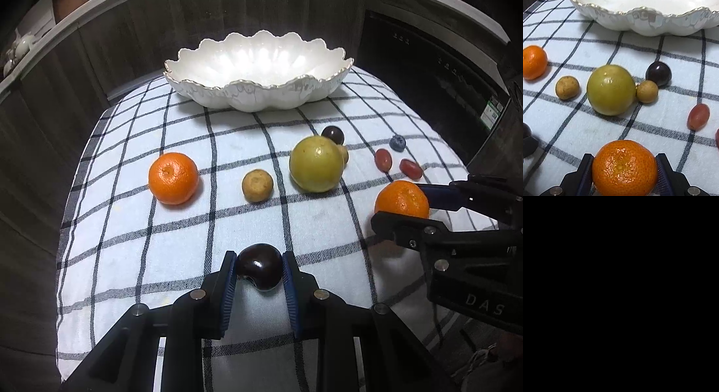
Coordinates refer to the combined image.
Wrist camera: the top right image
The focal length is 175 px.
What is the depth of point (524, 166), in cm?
15.1
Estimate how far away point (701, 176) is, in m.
0.13
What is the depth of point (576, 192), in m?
0.07
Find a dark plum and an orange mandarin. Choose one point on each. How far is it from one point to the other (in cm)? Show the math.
Dark plum: at (659, 73), depth ~ 17.1 cm
Orange mandarin: at (624, 175), depth ~ 9.3 cm
Offset across the image ~ 8.2 cm
Depth offset = 17.1 - 9.3 = 7.8 cm
Total distance = sqrt(offset across the image**2 + depth offset**2) = sqrt(8.2**2 + 7.8**2) = 11.3 cm
